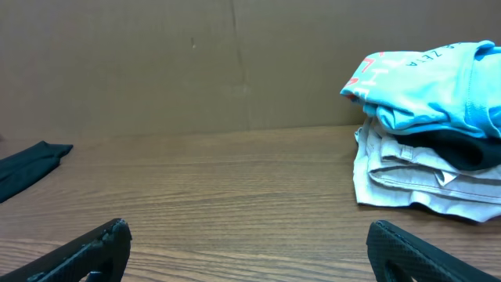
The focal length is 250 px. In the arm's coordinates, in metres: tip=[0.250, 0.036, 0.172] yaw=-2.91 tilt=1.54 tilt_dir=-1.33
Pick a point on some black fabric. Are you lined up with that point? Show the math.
Black fabric: pixel (472, 153)
Going straight down, the gripper lands: below the image
Gap right in the image: about 0.230 m
Gap up in the image: about 0.168 m
Image right, in the arm's axes = (cos(yaw), sin(yaw)) = (cos(-2.91), sin(-2.91)) = (-0.973, -0.230)
Image up, in the arm's axes = (-sin(yaw), cos(yaw)) = (0.230, -0.973)
Move = gap right * image right + gap up * image up = 0.230 * (-0.973, -0.230) + 0.168 * (0.230, -0.973) = (-0.185, -0.216) m
Goal = tip + move = (0.250, 0.036) + (-0.185, -0.216) = (0.065, -0.180) m
Length of the move = sqrt((-0.185)^2 + (-0.216)^2) = 0.284 m
Lined up (within 0.02 m)? 0.284 >= 0.02, so no
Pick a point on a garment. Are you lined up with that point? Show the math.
Garment: pixel (430, 90)
Going straight down, the gripper lands: below the image
Gap right in the image: about 0.213 m
Gap up in the image: about 0.227 m
Image right, in the arm's axes = (cos(yaw), sin(yaw)) = (cos(-2.91), sin(-2.91)) = (-0.973, -0.230)
Image up, in the arm's axes = (-sin(yaw), cos(yaw)) = (0.230, -0.973)
Move = gap right * image right + gap up * image up = 0.213 * (-0.973, -0.230) + 0.227 * (0.230, -0.973) = (-0.155, -0.270) m
Goal = tip + move = (0.250, 0.036) + (-0.155, -0.270) = (0.095, -0.234) m
Length of the move = sqrt((-0.155)^2 + (-0.270)^2) = 0.311 m
Lined up (within 0.02 m)? 0.311 >= 0.02, so no
